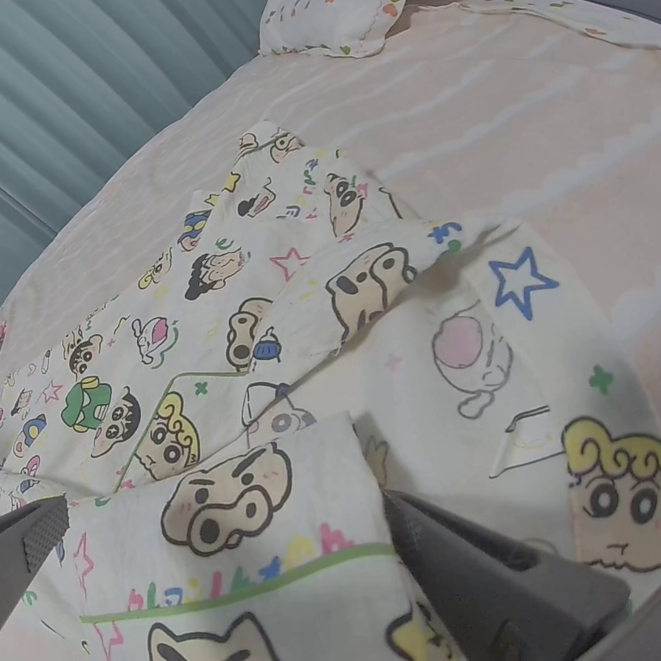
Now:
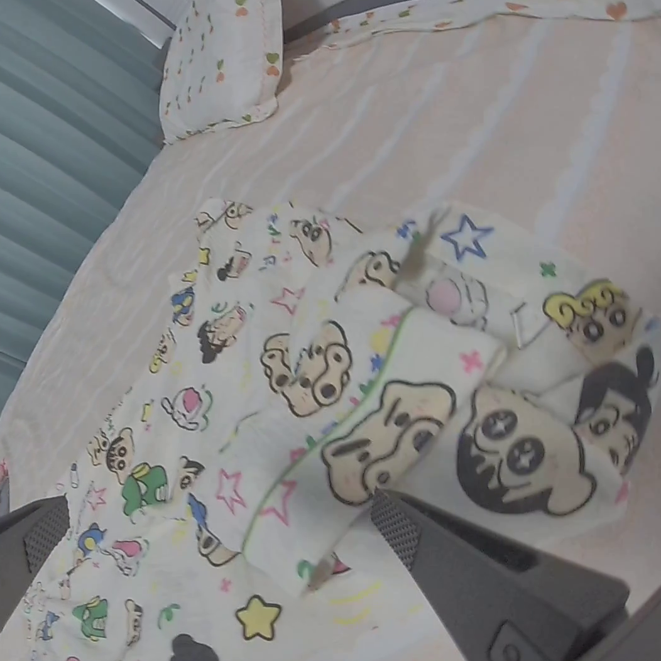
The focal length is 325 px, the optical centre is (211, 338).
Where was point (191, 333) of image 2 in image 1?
[188, 261]
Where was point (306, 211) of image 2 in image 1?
[350, 168]
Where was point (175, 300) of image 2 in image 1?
[189, 220]
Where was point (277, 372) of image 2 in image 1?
[239, 340]
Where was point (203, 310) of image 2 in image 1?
[209, 240]
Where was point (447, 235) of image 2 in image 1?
[497, 265]
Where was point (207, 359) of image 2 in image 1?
[190, 294]
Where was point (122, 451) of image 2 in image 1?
[88, 356]
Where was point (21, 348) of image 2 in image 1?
[57, 220]
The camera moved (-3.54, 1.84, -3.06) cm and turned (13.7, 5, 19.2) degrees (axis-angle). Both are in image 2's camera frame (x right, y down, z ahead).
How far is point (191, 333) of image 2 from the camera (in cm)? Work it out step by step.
Same point in image 1: (188, 261)
Lens distortion: small
With the camera's turn undone = (188, 261) rotated by (-13.7, -5, -19.2) degrees = (149, 355)
Shift in x = 149 - 191 = -42 px
Pixels from centre = 149 - 211 = -62 px
Depth = (focal length * move right - pixels from centre * move ahead) / shift = (325 * (-3.54) - (-62) * (-3.06)) / (-42) = (-1150.5 - 189.72) / (-42) = -1340.22 / (-42) = 31.9 cm
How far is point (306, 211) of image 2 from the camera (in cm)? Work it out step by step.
Same point in image 1: (350, 168)
Lens distortion: too large to triangulate
Depth by eye: about 23.1 cm
